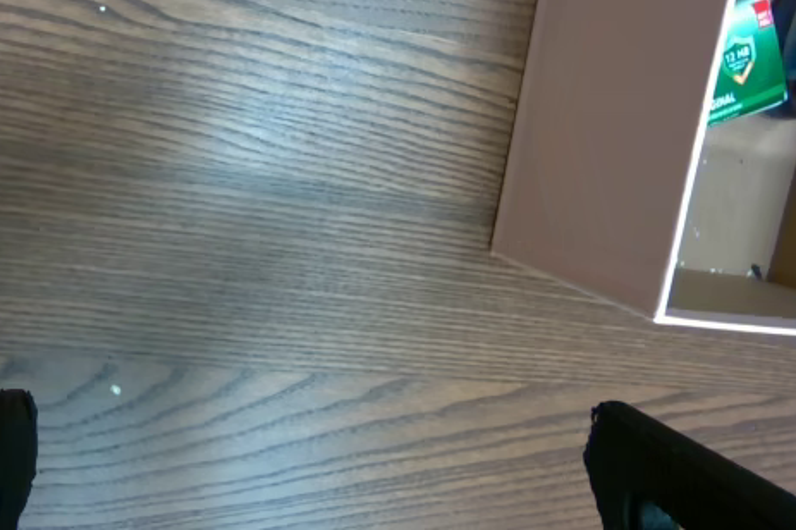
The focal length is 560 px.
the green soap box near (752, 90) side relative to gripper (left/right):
right
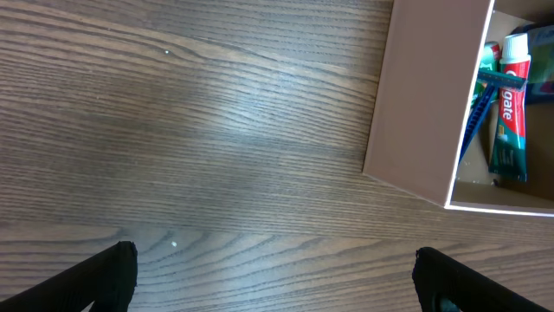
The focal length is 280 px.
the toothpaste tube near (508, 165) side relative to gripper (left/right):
right
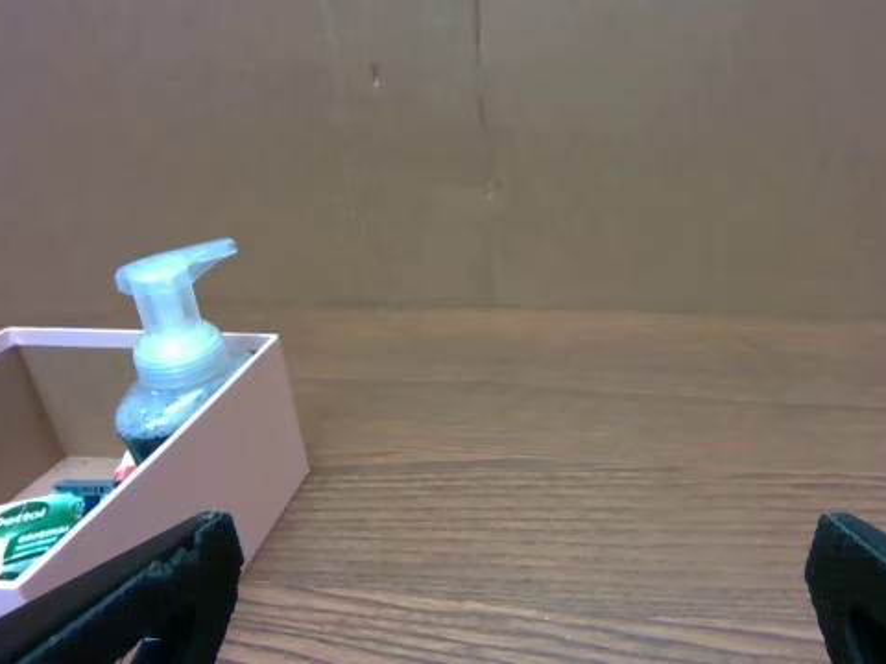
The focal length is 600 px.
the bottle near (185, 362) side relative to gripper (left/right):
left
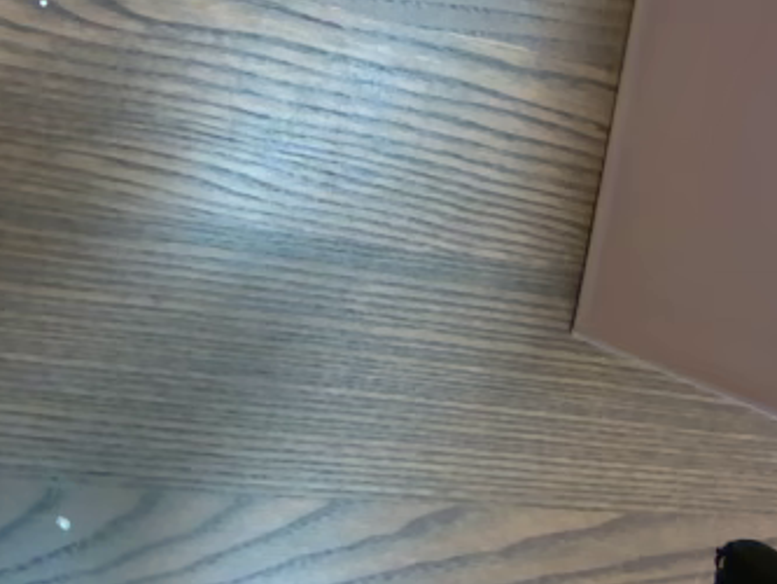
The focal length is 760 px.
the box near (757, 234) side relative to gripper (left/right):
right
